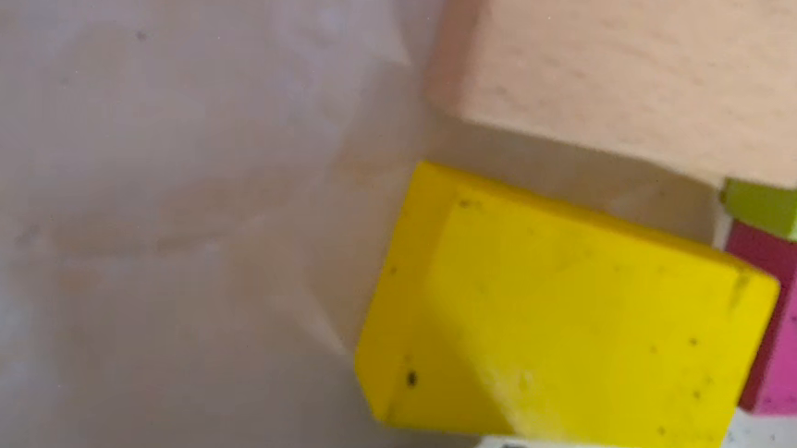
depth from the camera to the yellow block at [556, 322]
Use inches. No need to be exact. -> It's about 3 in away.
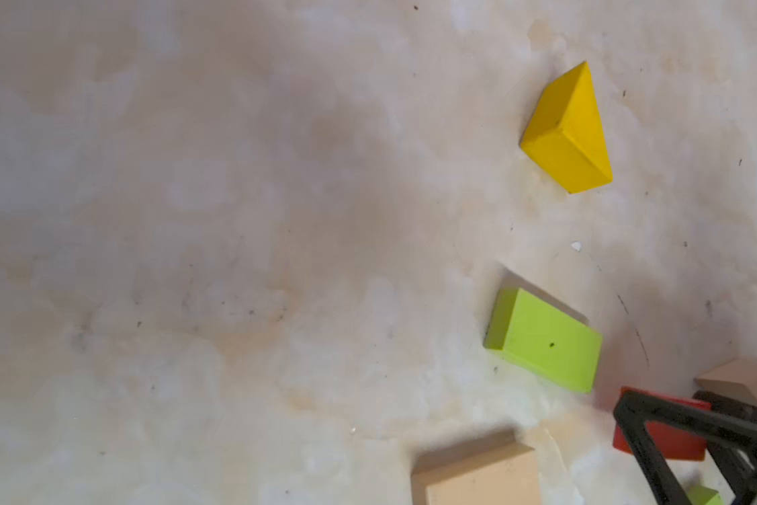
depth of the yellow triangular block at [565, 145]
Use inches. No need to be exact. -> It's about 9 in away.
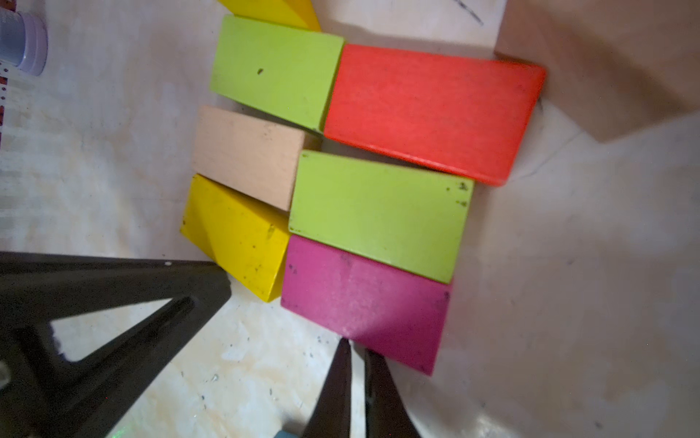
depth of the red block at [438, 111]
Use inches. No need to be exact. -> It's about 3 in away.
